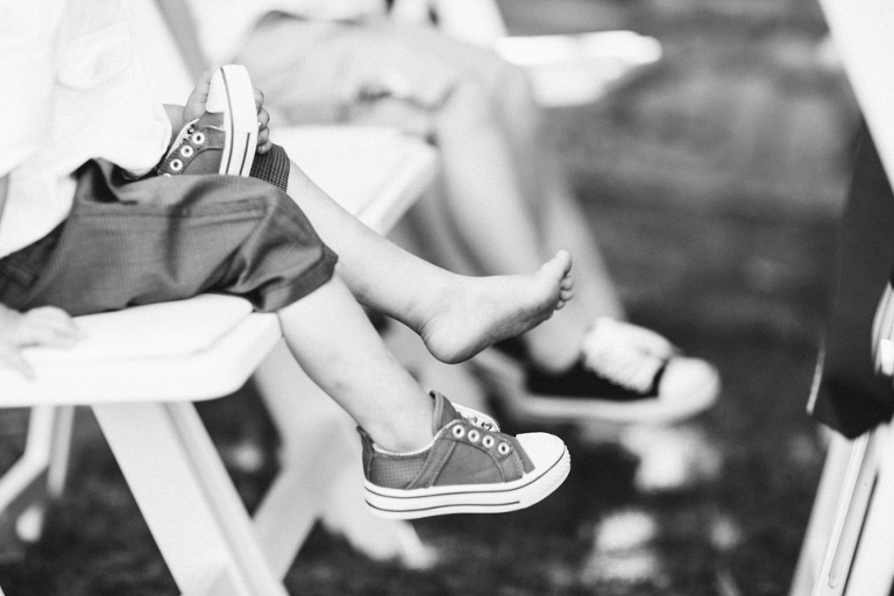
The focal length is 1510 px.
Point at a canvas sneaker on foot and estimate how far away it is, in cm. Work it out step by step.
Position in the image: (607, 381)
Edges: (485, 376), (718, 381)
Span in the image = sqrt((718 - 485)^2 + (381 - 376)^2) = 233 px
Actual span ≈ 22.8 cm
Distance from the camera = focal length * actual span / span in the image = 1510 * 22.8 / 233 = 147.8 cm
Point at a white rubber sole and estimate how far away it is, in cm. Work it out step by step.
Position in the image: (594, 408)
Edges: (489, 387), (706, 410)
Span in the image = sqrt((706 - 489)^2 + (410 - 387)^2) = 218 px
Actual span ≈ 21.6 cm
Distance from the camera = focal length * actual span / span in the image = 1510 * 21.6 / 218 = 149.6 cm
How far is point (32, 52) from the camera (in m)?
0.827
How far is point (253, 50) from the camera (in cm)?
113.7
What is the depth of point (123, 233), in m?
0.871
